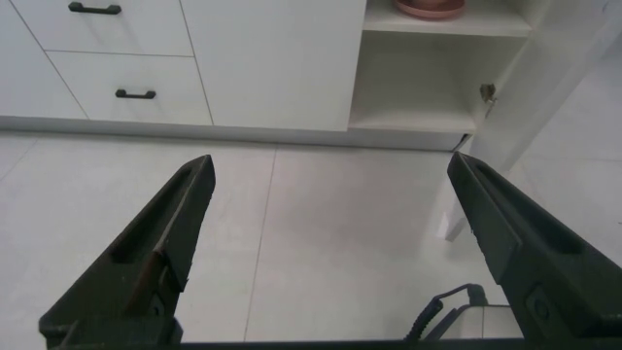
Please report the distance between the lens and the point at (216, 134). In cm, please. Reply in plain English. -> Estimated at 100.6 cm.
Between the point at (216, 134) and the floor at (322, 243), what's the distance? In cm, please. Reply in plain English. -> About 48.8 cm, straight-line.
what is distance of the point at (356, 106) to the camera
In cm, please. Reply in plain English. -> That's 94.8 cm.
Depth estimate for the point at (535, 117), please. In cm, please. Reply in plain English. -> Its depth is about 67.9 cm.
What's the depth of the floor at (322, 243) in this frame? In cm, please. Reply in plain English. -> That's 80.4 cm.
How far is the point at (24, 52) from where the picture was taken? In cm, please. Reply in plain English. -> The point at (24, 52) sits about 76.4 cm away.
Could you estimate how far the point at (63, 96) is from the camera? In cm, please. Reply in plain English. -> Somewhere near 86.2 cm.
